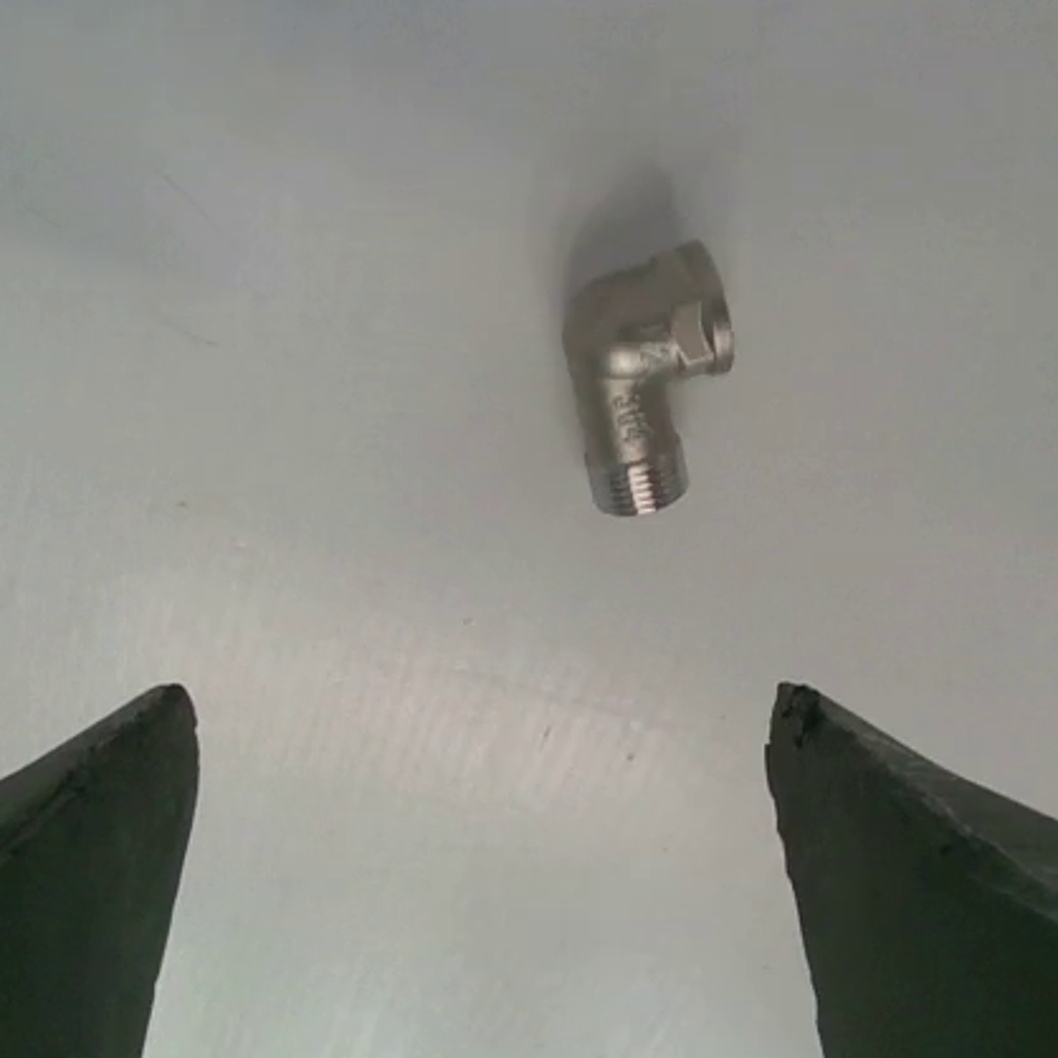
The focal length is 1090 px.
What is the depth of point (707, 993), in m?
0.302
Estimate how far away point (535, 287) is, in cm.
21.3
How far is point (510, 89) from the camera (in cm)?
19.7
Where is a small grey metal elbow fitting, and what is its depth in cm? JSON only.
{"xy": [649, 327], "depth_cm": 20.3}
